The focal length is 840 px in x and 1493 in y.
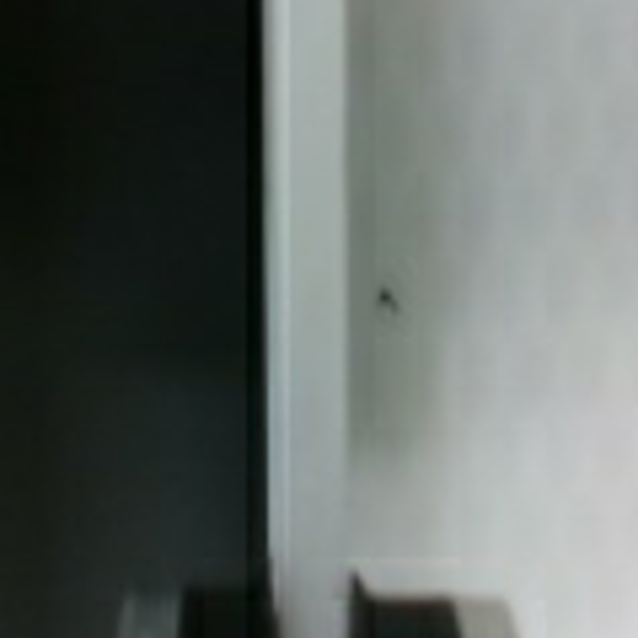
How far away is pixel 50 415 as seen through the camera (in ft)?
0.37

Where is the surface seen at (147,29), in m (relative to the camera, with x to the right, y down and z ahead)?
(-0.022, -0.021, 0.106)

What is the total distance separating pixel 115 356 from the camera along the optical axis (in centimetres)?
11.2

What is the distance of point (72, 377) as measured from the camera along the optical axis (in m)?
0.11

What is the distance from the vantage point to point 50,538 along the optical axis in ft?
0.37

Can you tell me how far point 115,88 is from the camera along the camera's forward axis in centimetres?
10.7

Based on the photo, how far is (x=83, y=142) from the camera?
0.353 ft

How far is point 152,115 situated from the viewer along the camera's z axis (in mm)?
108

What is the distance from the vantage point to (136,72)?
107mm

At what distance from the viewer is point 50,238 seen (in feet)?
0.36
